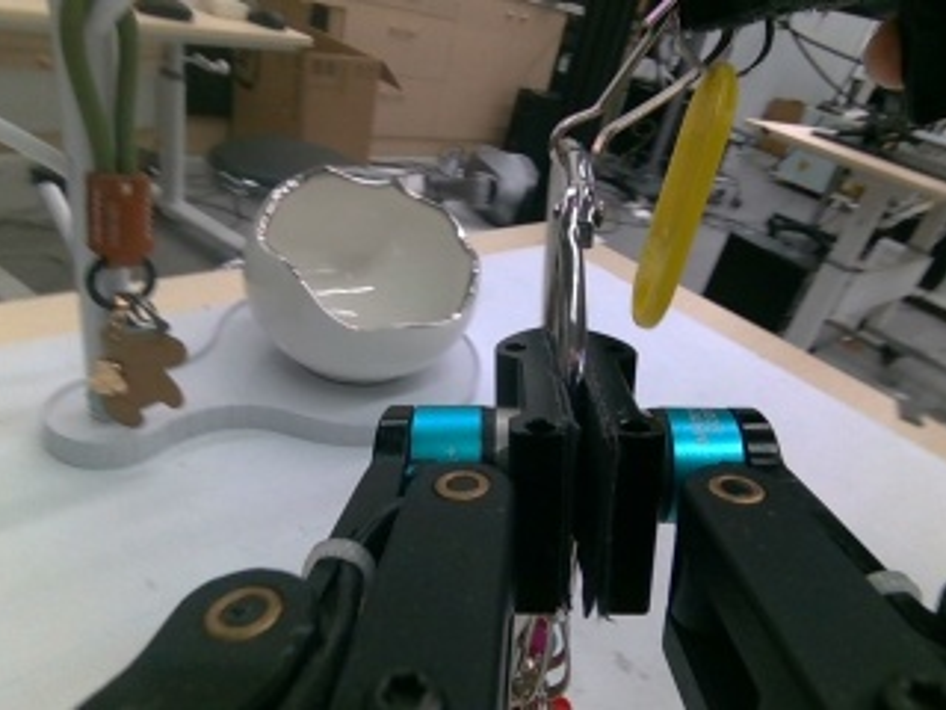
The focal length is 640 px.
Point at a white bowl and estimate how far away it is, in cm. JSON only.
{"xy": [359, 255], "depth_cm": 42.6}
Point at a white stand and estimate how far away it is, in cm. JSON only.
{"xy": [249, 391], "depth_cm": 35.1}
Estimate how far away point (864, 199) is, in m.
1.821
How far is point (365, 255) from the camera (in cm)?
42.8
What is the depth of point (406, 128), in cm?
307.8
